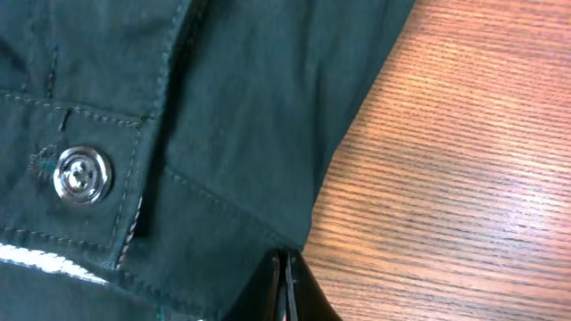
Would you mind estimating how wide the metal button is in mm? Reply in plain English.
About 23 mm across.
